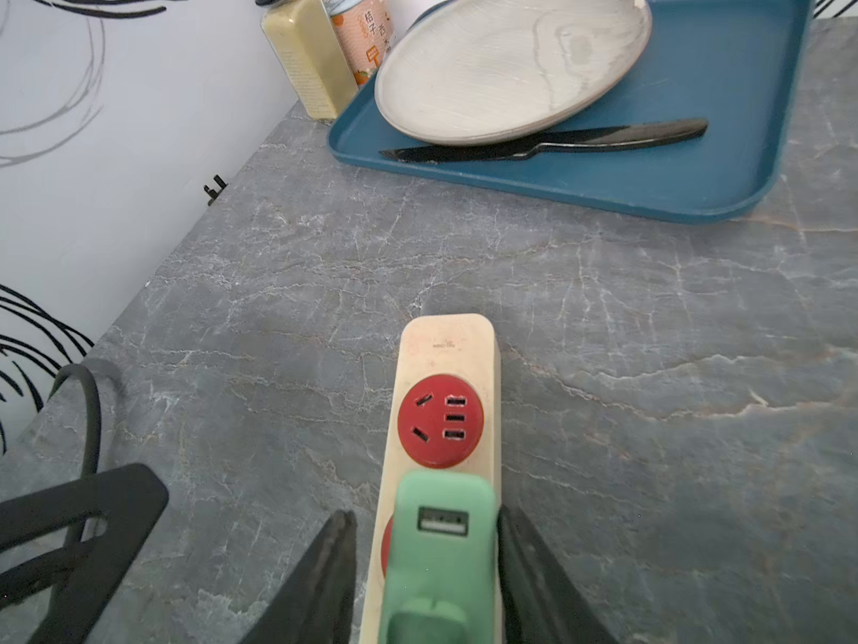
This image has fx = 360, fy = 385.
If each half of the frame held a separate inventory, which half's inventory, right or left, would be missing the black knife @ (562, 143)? Left.
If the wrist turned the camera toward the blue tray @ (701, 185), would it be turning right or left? Right.
